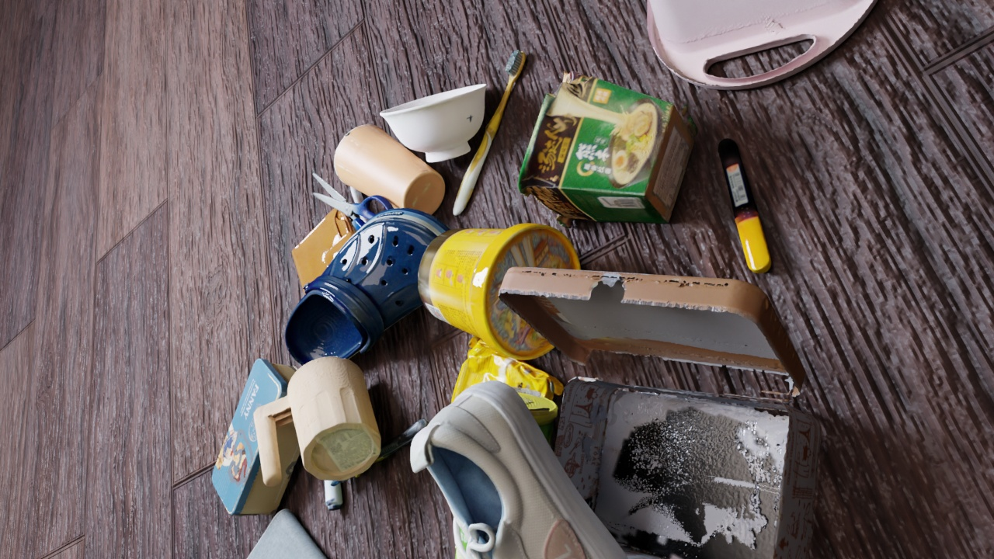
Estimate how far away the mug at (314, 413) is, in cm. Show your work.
Opposite edges: (320, 357), (321, 480)
Physical span parallel to the image plane ≈ 12.7 cm
Span in pixels = sqrt((321 - 320)^2 + (480 - 357)^2) = 123 px
Focal length ≈ 710 px
Depth = focal length * physical span / span in pixels = 710 * 12.7 / 123 = 73.3 cm
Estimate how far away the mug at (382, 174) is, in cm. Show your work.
Opposite edges: (339, 143), (444, 198)
Physical span parallel to the image plane ≈ 13.4 cm
Span in pixels = sqrt((444 - 339)^2 + (198 - 143)^2) = 119 px
Depth = focal length * physical span / span in pixels = 710 * 13.4 / 119 = 79.9 cm
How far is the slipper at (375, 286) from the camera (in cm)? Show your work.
Opposite edges: (433, 216), (299, 364)
Physical span parallel to the image plane ≈ 21.2 cm
Span in pixels = sqrt((433 - 299)^2 + (364 - 216)^2) = 200 px
Depth = focal length * physical span / span in pixels = 710 * 21.2 / 200 = 75.3 cm
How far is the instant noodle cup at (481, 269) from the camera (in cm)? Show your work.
Opposite edges: (419, 266), (580, 266)
Physical span parallel to the image plane ≈ 14.7 cm
Span in pixels = 580 - 419 = 161 px
Depth = focal length * physical span / span in pixels = 710 * 14.7 / 161 = 64.8 cm
